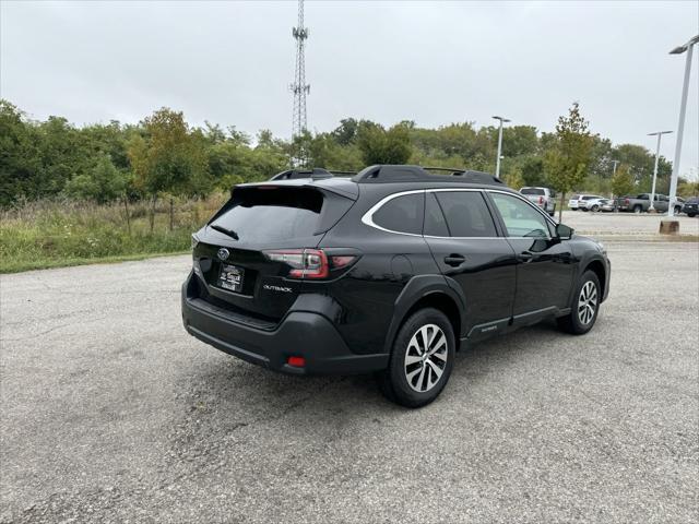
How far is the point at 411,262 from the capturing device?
3338mm

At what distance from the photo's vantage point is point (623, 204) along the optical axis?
1697 inches

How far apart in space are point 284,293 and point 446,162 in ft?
244

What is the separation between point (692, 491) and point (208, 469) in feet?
8.78

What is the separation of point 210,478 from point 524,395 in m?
2.42

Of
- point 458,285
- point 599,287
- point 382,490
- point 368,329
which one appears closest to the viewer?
point 382,490

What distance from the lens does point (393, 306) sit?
321 cm

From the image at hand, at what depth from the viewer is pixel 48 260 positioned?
10125mm

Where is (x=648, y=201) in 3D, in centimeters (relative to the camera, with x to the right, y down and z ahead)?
(2666, -541, 4334)

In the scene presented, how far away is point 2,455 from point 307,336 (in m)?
1.96

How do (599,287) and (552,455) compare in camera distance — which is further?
(599,287)

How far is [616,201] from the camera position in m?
43.7

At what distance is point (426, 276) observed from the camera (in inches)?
134

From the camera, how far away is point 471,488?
103 inches

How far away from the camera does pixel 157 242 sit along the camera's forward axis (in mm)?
12609

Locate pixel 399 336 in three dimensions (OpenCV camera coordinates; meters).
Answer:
(0.34, 0.51, 3.29)

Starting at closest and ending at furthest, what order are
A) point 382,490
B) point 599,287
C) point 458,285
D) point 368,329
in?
point 382,490, point 368,329, point 458,285, point 599,287

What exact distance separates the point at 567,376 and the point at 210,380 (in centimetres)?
305

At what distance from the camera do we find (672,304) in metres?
6.96

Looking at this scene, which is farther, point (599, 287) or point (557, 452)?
point (599, 287)

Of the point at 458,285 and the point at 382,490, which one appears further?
the point at 458,285

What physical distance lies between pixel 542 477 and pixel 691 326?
14.2 ft

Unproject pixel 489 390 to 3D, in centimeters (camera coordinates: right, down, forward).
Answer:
(113, 103, 390)
